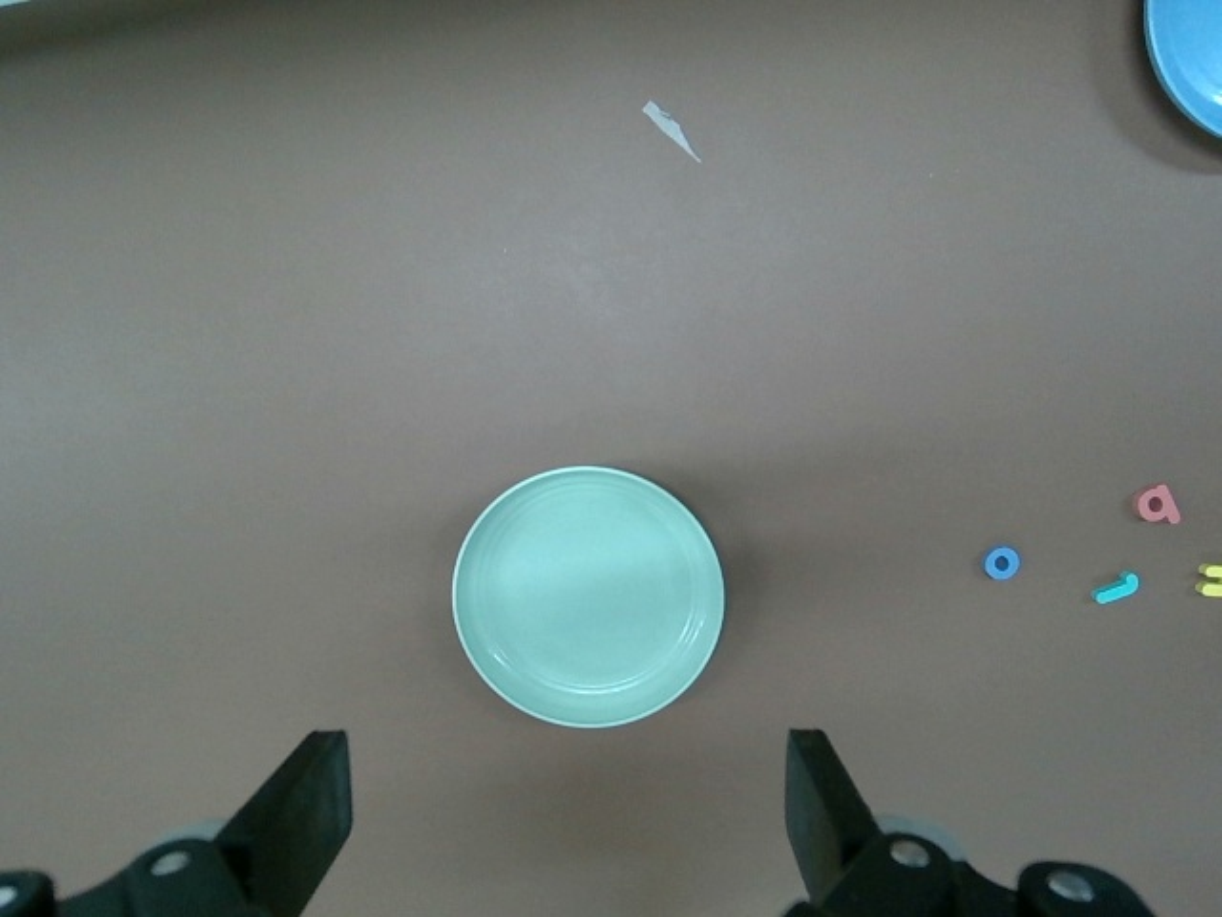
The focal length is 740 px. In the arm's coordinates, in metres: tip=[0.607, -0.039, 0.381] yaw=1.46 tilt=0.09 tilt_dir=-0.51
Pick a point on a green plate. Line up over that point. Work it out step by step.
Green plate: at (587, 574)
Going straight down, the gripper lands at: (621, 461)
Offset right in the image ~ -0.027 m
Offset up in the image ~ -0.083 m
Image right, in the arm's axes = (cos(yaw), sin(yaw)) = (cos(1.46), sin(1.46)) = (0.111, 0.994)
Image up, in the arm's axes = (-sin(yaw), cos(yaw)) = (-0.994, 0.111)
Move = offset right * image right + offset up * image up = -0.027 * (0.111, 0.994) + (-0.083) * (-0.994, 0.111) = (0.080, -0.036) m
Goal = tip + move = (0.607, -0.039) + (0.080, -0.036) = (0.687, -0.075) m
Distance to move = sqrt(0.080**2 + (-0.036)**2) = 0.088 m
Lined up already (within 0.02 m)? 0.088 >= 0.02, so no
